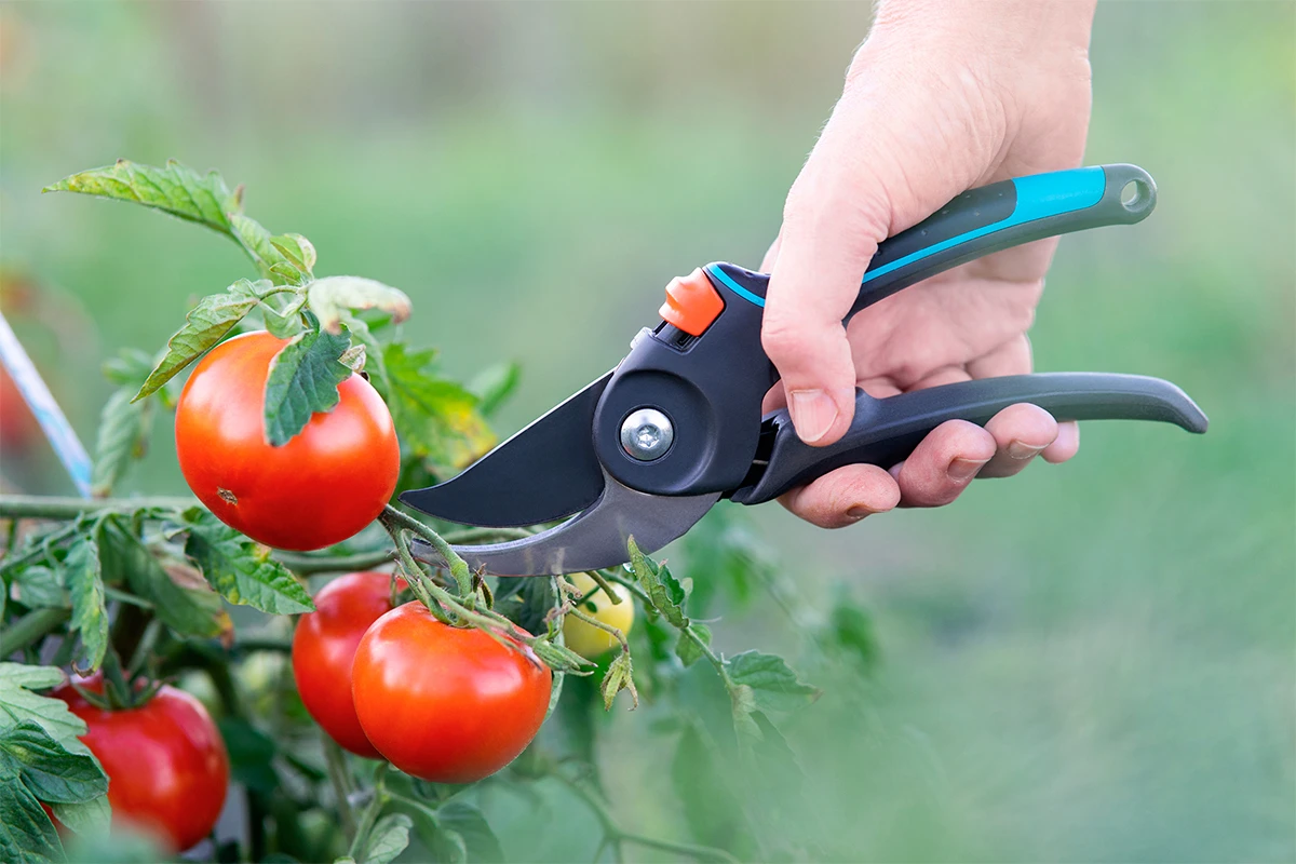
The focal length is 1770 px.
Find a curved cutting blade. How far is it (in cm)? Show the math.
Position in the image: (589, 534)
Endpoints: (417, 557), (718, 498)
Size in pixels = √((718 - 417)² + (557 - 498)²) = 307 px
Physical size ≈ 8.0 cm
Distance from the camera = focal length · physical size / size in pixels = 1770 · 8.0 / 307 = 46.1 cm
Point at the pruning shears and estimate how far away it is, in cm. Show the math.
Position in the image: (725, 378)
Endpoints: (420, 547), (1152, 203)
Size in pixels = √((1152 - 420)² + (547 - 203)²) = 809 px
Physical size ≈ 22.2 cm
Distance from the camera = focal length · physical size / size in pixels = 1770 · 22.2 / 809 = 48.6 cm
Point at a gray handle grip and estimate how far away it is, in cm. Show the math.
Position in the image: (959, 403)
Endpoints: (757, 457), (1177, 388)
Size in pixels = √((1177 - 757)² + (457 - 388)²) = 426 px
Physical size ≈ 12.1 cm
Distance from the camera = focal length · physical size / size in pixels = 1770 · 12.1 / 426 = 50.3 cm
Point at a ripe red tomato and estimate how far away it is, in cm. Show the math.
Position in the image: (286, 473)
Endpoints: (180, 395), (382, 504)
Size in pixels = √((382 - 180)² + (504 - 395)²) = 230 px
Physical size ≈ 5.3 cm
Distance from the camera = focal length · physical size / size in pixels = 1770 · 5.3 / 230 = 40.8 cm
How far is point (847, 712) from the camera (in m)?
0.596
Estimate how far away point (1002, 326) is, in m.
0.621
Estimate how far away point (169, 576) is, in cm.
47.0
